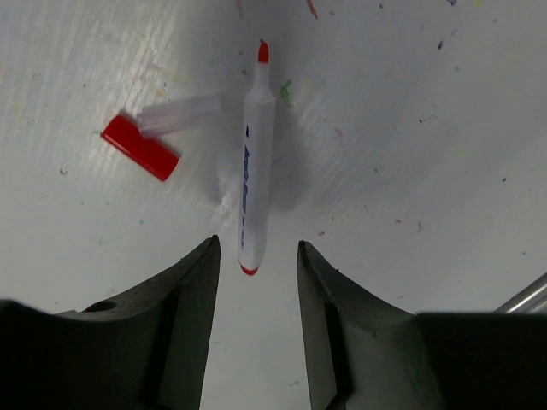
For alignment with the red cap at (150, 154), the direction of travel is left.
The estimated depth of the white pen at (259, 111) from the camera is 13.9 centimetres.
Projected onto the approach axis, the distance from the fingertips to the red cap at (150, 154) comes to 2.4 centimetres.
